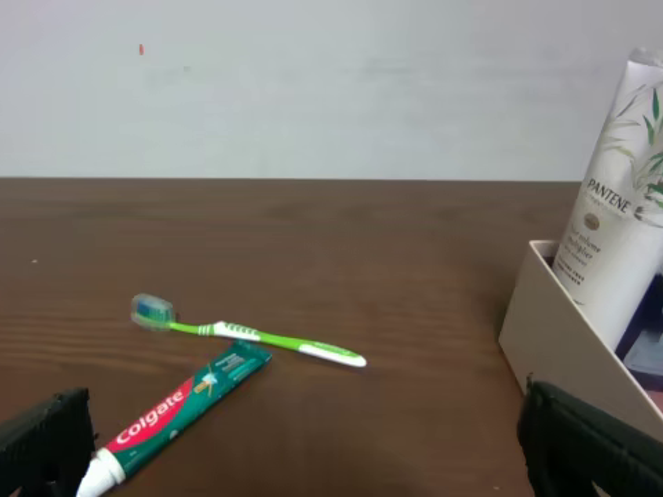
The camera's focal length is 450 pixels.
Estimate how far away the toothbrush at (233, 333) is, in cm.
35.4
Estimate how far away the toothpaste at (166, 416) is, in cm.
27.8
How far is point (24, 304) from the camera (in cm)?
39.2
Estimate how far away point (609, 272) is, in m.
0.240
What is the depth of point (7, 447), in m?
0.072
